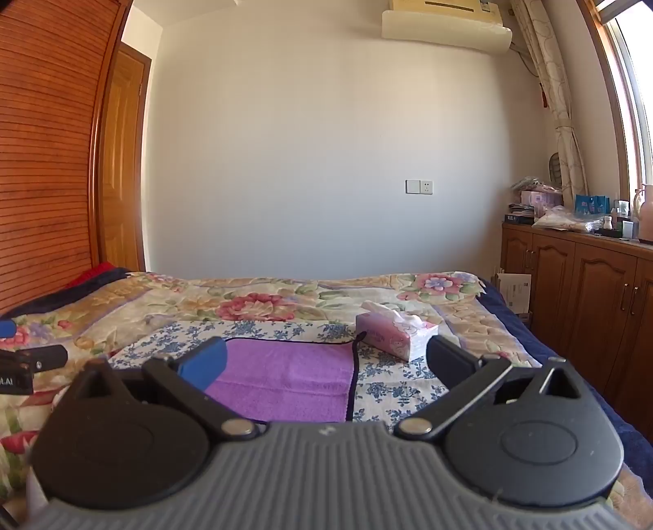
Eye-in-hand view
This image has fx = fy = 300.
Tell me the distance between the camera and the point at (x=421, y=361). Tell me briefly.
0.53 metres from the camera.

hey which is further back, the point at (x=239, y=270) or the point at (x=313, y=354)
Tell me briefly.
The point at (x=239, y=270) sits farther back.

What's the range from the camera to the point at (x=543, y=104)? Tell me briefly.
It's about 1.50 metres away.

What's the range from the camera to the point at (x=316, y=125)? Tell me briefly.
1.74 metres from the camera.

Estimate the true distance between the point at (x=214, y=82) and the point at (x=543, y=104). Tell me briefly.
Looks like 2.33 metres.

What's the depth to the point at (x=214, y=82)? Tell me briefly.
It's about 1.72 metres away.

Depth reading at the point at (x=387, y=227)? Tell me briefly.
Roughly 1.83 metres from the viewpoint.

